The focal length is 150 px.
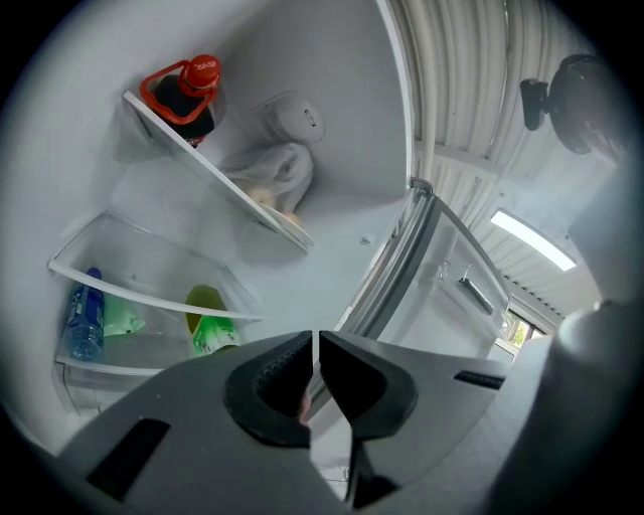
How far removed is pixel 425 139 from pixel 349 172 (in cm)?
145.3

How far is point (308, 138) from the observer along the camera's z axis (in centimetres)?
28.9

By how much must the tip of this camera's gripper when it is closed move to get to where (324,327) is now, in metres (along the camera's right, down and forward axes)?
(0.000, 0.089, 0.182)

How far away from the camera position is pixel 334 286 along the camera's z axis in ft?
1.033

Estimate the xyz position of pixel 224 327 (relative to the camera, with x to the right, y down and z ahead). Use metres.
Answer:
(-0.224, 0.165, 0.303)

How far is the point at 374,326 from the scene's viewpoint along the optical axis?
0.833ft

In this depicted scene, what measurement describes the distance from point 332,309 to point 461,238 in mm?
336

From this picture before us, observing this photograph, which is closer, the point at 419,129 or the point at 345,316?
the point at 345,316

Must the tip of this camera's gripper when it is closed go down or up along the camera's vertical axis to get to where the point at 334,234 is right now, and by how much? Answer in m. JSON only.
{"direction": "up", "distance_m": 0.107}

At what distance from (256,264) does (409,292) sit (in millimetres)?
392

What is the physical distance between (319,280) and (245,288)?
0.229 meters

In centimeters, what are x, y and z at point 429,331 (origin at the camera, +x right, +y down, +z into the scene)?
(22.0, 15.1, 25.2)

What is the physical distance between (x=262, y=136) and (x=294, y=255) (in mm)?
345

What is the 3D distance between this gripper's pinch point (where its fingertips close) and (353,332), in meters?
0.184

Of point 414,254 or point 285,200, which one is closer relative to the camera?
point 414,254

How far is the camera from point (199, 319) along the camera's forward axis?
1.001 ft

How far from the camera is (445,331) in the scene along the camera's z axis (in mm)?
255

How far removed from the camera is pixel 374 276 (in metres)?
0.292

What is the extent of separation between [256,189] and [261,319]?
31.1 cm

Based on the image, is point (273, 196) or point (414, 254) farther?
point (273, 196)

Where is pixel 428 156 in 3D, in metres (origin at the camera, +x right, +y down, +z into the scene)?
(1.036, -0.975, 1.126)

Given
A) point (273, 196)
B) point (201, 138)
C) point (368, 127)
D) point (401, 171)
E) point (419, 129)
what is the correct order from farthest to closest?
point (419, 129) → point (273, 196) → point (401, 171) → point (368, 127) → point (201, 138)

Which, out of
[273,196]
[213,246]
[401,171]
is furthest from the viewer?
[213,246]

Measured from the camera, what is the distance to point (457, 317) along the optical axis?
0.258 m

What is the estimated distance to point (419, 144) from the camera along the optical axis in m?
1.130

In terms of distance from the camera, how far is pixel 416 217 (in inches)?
11.64

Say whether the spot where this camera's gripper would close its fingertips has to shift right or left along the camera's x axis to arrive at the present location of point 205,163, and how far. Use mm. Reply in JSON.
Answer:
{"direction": "left", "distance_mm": 144}
